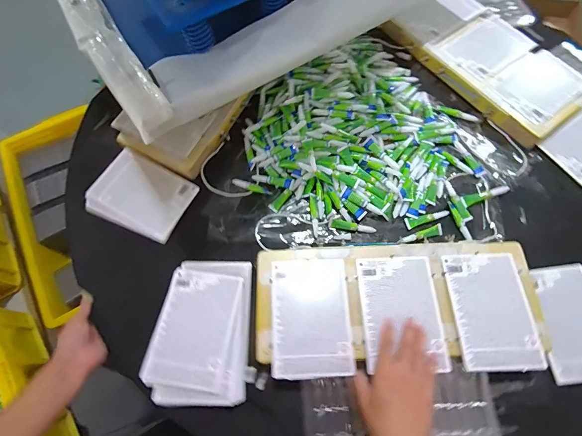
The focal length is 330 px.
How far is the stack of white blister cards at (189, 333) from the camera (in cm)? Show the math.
Endpoints: (195, 260), (195, 406)
True span ~ 22.6 cm
Span in the image = 406 - 260 = 146 px
Distance = focal length * true span / span in the image = 330 * 22.6 / 146 = 51.1 cm
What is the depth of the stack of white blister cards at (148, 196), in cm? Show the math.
Endpoints: (99, 176), (179, 220)
True span ~ 16.8 cm
Span in the image = sqrt((179 - 99)**2 + (220 - 176)**2) = 91 px
Distance = focal length * true span / span in the image = 330 * 16.8 / 91 = 60.9 cm
